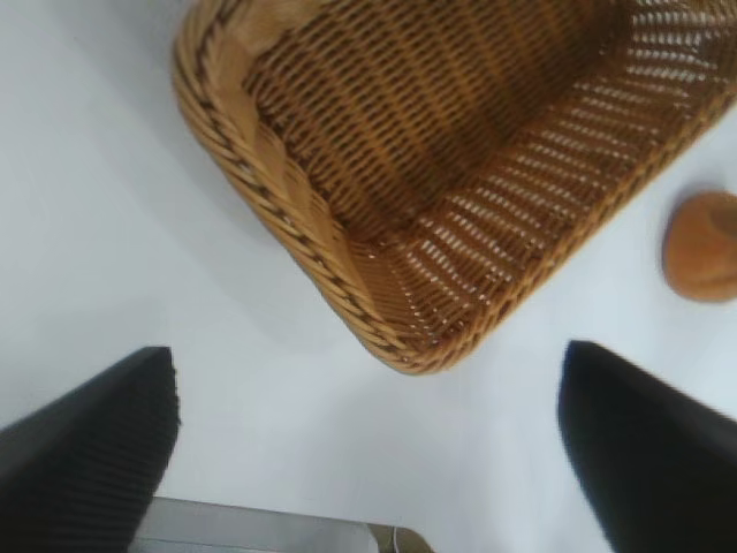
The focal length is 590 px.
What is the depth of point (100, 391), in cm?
9.7
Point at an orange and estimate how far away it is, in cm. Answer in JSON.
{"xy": [701, 245], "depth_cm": 48.7}
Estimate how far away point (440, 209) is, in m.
0.367
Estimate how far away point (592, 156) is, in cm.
34.1
